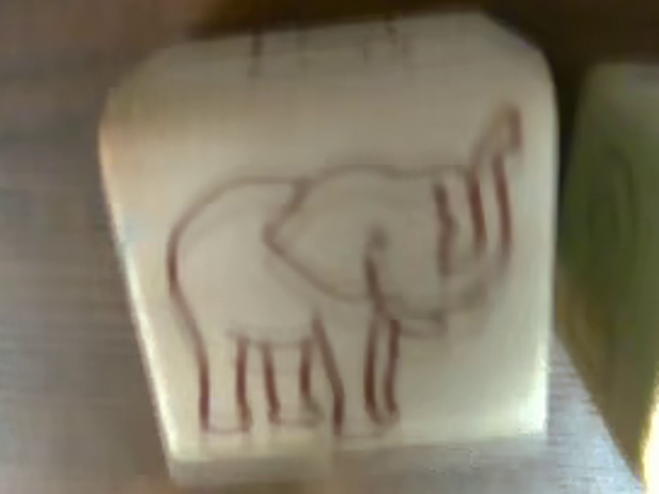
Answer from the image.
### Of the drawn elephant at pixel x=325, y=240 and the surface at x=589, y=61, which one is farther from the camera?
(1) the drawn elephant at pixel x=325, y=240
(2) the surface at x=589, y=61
2

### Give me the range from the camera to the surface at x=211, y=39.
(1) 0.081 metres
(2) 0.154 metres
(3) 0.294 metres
1

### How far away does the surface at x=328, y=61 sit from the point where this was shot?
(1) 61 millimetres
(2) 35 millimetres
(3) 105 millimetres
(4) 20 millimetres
1

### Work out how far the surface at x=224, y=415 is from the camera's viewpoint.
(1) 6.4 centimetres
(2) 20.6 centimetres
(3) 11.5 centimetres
1

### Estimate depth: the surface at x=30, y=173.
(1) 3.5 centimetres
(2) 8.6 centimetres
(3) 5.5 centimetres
2

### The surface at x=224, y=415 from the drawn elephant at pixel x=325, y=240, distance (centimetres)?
1.7 centimetres.

